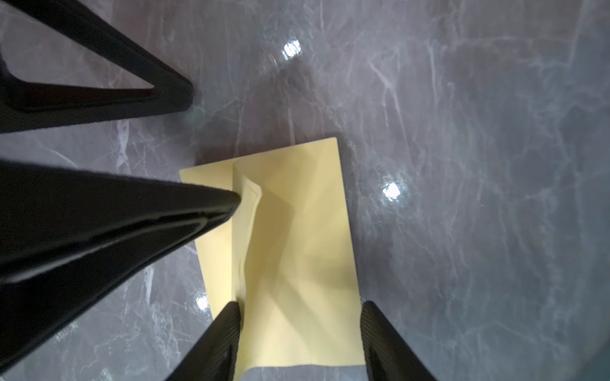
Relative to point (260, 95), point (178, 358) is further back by 0.03 meters.
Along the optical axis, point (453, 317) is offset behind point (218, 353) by 0.04 meters.
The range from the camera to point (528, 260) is 0.10 meters.
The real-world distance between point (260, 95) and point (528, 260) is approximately 0.14 meters.
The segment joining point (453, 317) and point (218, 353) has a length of 0.11 meters.
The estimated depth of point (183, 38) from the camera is 0.11 meters.
